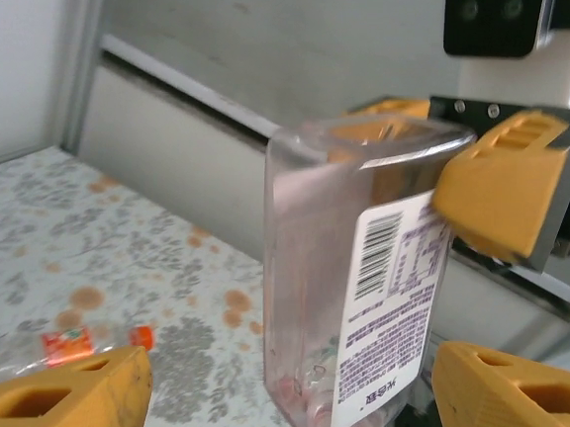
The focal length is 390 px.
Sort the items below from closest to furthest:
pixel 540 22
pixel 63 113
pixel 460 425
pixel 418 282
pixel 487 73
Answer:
pixel 460 425 < pixel 418 282 < pixel 540 22 < pixel 487 73 < pixel 63 113

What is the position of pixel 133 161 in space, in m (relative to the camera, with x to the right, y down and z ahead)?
(-0.335, -0.114, 0.857)

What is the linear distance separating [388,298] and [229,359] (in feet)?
1.462

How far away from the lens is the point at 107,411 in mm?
73

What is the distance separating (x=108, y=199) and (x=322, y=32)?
0.465m

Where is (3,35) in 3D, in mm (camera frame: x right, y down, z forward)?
(-428, -272, 590)

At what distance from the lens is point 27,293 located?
47.1cm

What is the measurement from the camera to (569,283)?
2.415ft

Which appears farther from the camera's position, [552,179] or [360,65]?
[360,65]

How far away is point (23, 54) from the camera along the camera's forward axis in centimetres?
64.0

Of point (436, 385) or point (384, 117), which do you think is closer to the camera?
point (436, 385)

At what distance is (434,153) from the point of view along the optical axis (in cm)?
11.6

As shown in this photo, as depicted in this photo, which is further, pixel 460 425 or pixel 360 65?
pixel 360 65

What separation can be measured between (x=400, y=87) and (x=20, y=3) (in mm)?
612

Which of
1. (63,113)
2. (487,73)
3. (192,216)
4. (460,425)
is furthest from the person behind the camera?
(192,216)

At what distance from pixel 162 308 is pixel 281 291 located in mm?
461

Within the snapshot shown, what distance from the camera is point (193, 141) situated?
31.81 inches

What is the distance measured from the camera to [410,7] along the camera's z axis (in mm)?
611

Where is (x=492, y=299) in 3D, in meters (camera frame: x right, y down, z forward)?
(0.423, 0.177, 0.789)

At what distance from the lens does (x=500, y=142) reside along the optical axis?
5.13 inches

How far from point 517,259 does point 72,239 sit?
1.939ft

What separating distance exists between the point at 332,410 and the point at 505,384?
0.082 meters

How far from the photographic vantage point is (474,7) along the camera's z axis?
0.171 meters
